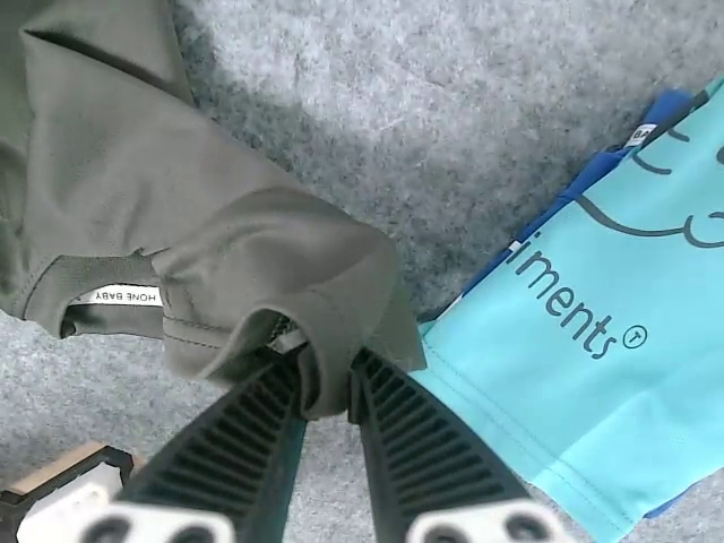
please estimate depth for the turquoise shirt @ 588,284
It's roughly 20.9 cm from the lens.
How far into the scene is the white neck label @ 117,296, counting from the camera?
I'd estimate 21.4 cm.
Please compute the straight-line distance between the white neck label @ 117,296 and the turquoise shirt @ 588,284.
I'd say 19.5 cm.
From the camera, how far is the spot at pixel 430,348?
I'd say 20.3 cm.
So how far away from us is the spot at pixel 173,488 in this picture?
I'd estimate 8.0 cm.
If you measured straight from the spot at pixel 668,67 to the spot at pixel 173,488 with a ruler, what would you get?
About 23.6 cm apart.
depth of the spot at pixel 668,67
Roughly 21.3 cm.
